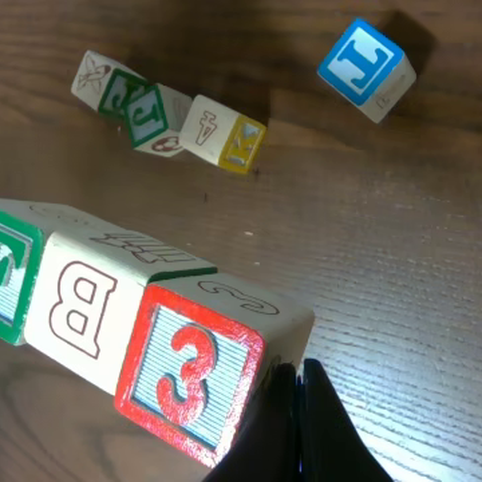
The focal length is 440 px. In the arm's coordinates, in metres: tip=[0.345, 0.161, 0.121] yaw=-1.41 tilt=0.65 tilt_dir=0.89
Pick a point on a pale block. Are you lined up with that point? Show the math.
Pale block: pixel (99, 267)
Going straight down, the gripper lands at: (409, 320)
Gap right in the image ≈ -0.037 m
Gap up in the image ≈ 0.029 m
Image right, in the arm's axes = (cos(yaw), sin(yaw)) = (cos(-1.41), sin(-1.41)) = (0.160, -0.987)
Image up, in the arm's axes = (-sin(yaw), cos(yaw)) = (0.987, 0.160)
Move = gap right × image right + gap up × image up = -0.037 × (0.160, -0.987) + 0.029 × (0.987, 0.160) = (0.023, 0.041) m
Goal = tip + move = (0.345, 0.161) + (0.023, 0.041) = (0.368, 0.202) m
Distance to move = √(0.023² + 0.041²) = 0.047 m
Lined up (within 0.02 m)? 0.047 ≥ 0.02, so no
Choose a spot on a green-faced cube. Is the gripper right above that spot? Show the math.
Green-faced cube: pixel (155, 111)
Going straight down, the gripper lands at: (409, 320)
Gap right in the image ≈ -0.133 m
Gap up in the image ≈ 0.112 m
Image right, in the arm's axes = (cos(yaw), sin(yaw)) = (cos(-1.41), sin(-1.41)) = (0.160, -0.987)
Image up, in the arm's axes = (-sin(yaw), cos(yaw)) = (0.987, 0.160)
Move = gap right × image right + gap up × image up = -0.133 × (0.160, -0.987) + 0.112 × (0.987, 0.160) = (0.089, 0.149) m
Goal = tip + move = (0.345, 0.161) + (0.089, 0.149) = (0.434, 0.310) m
Distance to move = √(0.089² + 0.149²) = 0.174 m
Lined up (within 0.02 m)? 0.174 ≥ 0.02, so no
